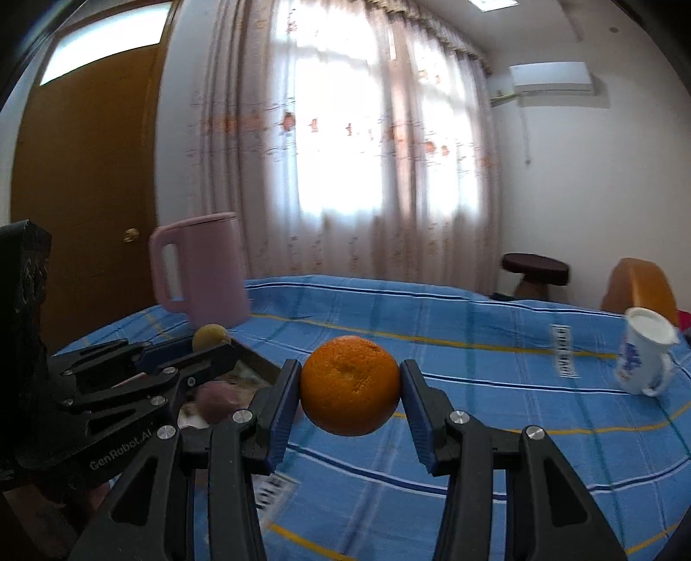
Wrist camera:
### camera to the surface at (x=233, y=352) distance pls
about 149 mm

### Between the surface at (x=328, y=311) and the surface at (x=352, y=159), which is at greater depth?
the surface at (x=352, y=159)

### I need the actual distance from the surface at (x=362, y=83) to the surface at (x=414, y=86), not the on-screen one.
about 420 mm

### Camera-wise, the surface at (x=362, y=83) or the surface at (x=192, y=348), which is closer?
the surface at (x=192, y=348)

### Next, the distance between the surface at (x=352, y=159) and the surface at (x=192, y=348).
about 1317 mm

